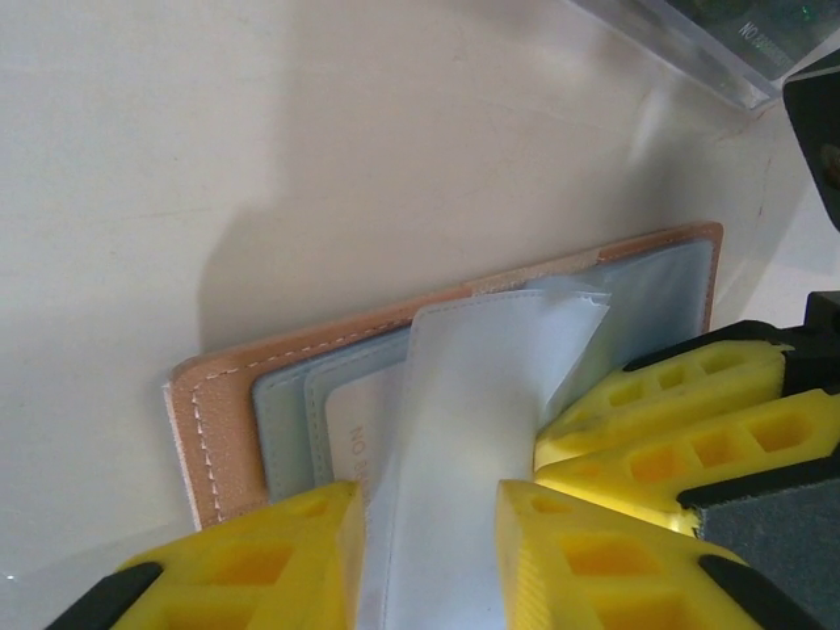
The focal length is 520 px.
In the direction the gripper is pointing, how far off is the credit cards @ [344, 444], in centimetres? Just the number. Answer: 0.8
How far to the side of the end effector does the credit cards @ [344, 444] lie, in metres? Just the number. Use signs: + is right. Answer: -0.016
